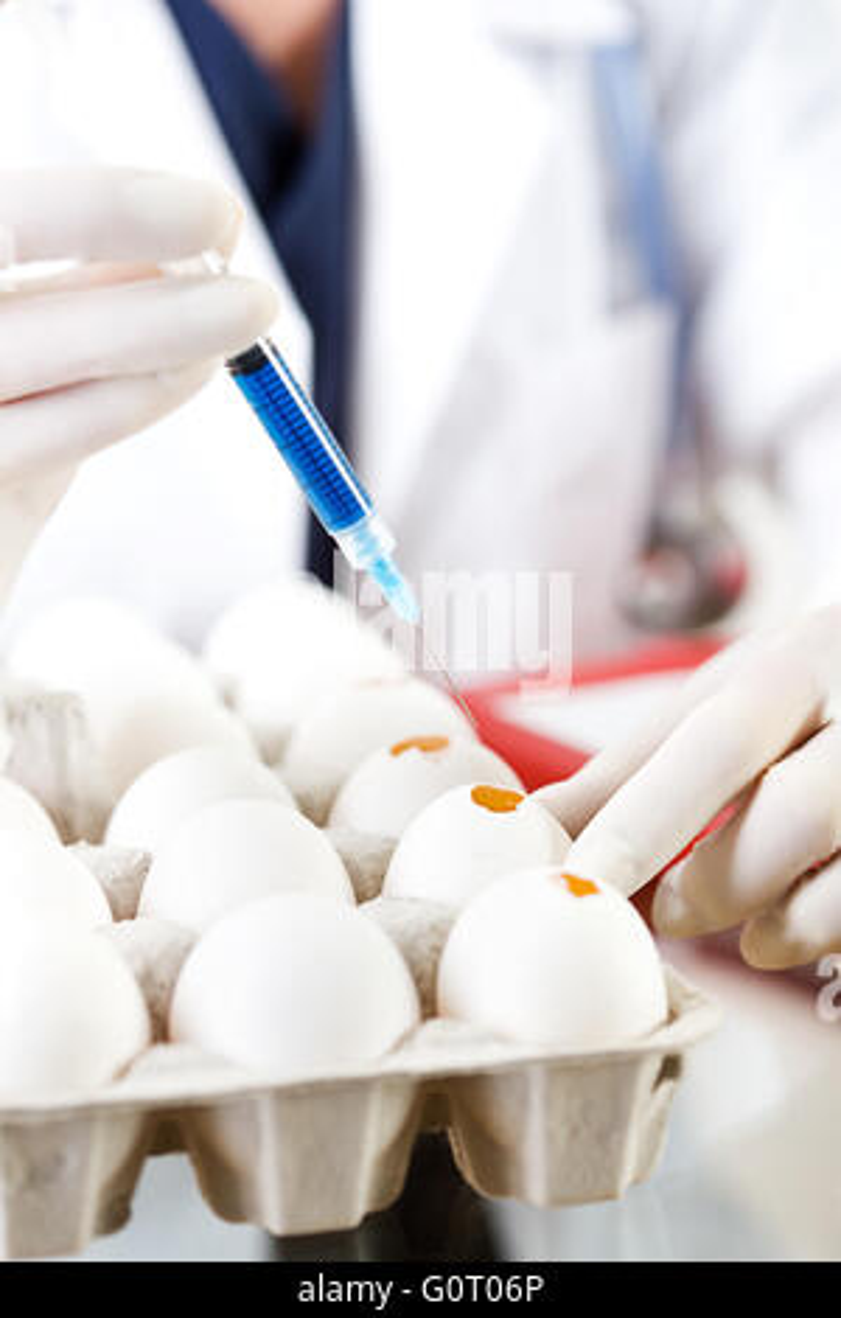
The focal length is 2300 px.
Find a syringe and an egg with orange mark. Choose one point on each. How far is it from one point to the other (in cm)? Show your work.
Syringe: at (320, 469), depth ≈ 50.0 cm
Egg with orange mark: at (553, 963), depth ≈ 41.7 cm
Gap in the image plane ≈ 10.7 cm
Depth gap = 50.0 - 41.7 = 8.3 cm
Straight-line distance = √(gap in the image plane² + depth gap²) = √(10.7² + 8.3²) = 13.5 cm
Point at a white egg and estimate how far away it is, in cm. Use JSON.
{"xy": [295, 988], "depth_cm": 41.1}
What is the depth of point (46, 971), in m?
0.410
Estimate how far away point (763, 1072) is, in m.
0.479
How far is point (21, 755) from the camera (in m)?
0.537
